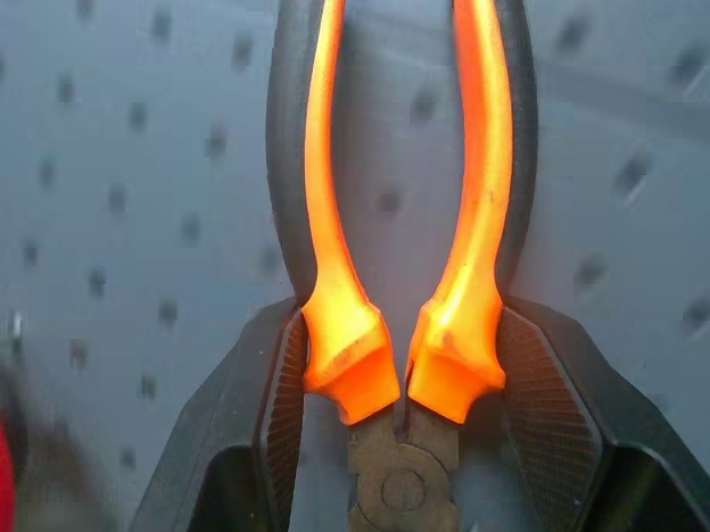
Query: Depth reading at the point at [115, 275]?
Result: approximately 0.12 m
Query: So how far away from us is the point at [196, 222] in this picture?
Result: approximately 0.12 m
Query: What depth would a depth sensor at the camera report for the point at [691, 424]?
Result: approximately 0.10 m
Query: Depth difference? the point at [42, 213] vs. the point at [420, 106].
Result: approximately 0.03 m
Query: Does the gap between the lens and the point at [126, 234] exceed 0.29 m?
Result: no
Query: How far apart, point to point, are the point at [159, 97] and the point at [126, 234]?
Result: approximately 0.04 m
Query: how far apart the point at [196, 222] and the point at [115, 275]
Result: approximately 0.03 m
